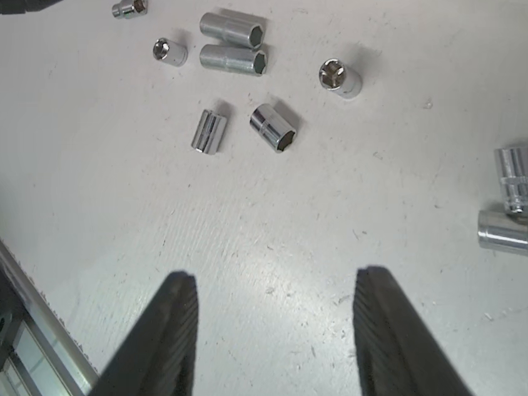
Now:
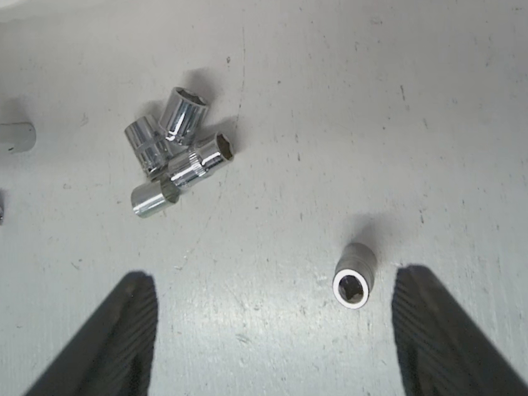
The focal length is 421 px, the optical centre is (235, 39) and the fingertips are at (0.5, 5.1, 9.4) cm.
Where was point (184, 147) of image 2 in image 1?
out of view
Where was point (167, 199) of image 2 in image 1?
[522, 246]
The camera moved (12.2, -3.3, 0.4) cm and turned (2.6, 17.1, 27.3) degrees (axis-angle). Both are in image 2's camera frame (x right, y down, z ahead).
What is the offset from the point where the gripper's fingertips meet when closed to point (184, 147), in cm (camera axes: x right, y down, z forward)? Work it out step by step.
Same point in image 1: out of view, so can't triangulate
Estimated depth ~ 20.2 cm
Right of the camera ~ -2.5 cm
Down from the camera ~ 4.9 cm
Offset = (right, down, depth) - fingertips = (-2.5, 4.9, 20.2) - (0.5, 5.1, 9.4) = (-3.0, -0.2, 10.8) cm
Is that point where the fingertips would close? no
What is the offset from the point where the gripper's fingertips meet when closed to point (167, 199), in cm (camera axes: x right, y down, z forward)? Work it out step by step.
Same point in image 1: (522, 246)
Lens distortion: small
With the camera's turn undone = (522, 246) rotated by (-2.6, -17.1, -27.3) degrees = (426, 128)
Parallax in x = 426 - 167 = 259 px
Pixels from centre = 426 - 235 = 191 px
Depth = (focal length * move right - pixels from centre * move ahead) / parallax = (421 * 12.2 - 191 * 0.4) / 259 = (5136.2 - 76.4) / 259 = 5059.8 / 259 = 19.5 cm
Right of the camera ~ -3.2 cm
Down from the camera ~ 7.0 cm
Offset = (right, down, depth) - fingertips = (-3.2, 7.0, 19.5) - (0.5, 5.1, 9.4) = (-3.7, 1.9, 10.1) cm
Is that point where the fingertips would close? no
